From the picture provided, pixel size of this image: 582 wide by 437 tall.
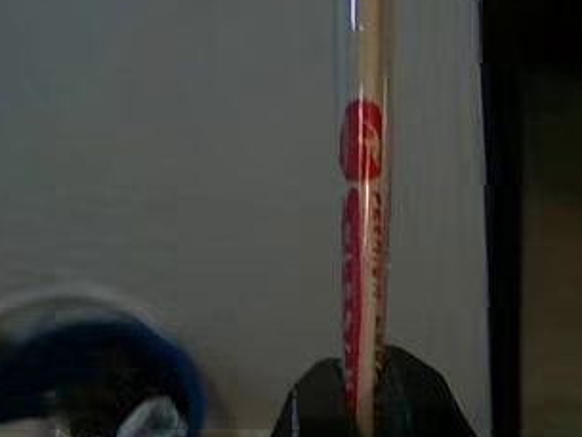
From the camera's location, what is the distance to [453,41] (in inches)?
26.20

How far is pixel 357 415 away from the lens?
0.284 ft

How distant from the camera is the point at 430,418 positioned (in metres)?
0.08

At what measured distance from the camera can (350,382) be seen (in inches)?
3.57

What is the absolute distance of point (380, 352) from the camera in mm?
92

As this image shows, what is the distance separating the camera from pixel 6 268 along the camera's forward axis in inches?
35.19

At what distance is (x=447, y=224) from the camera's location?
760 millimetres
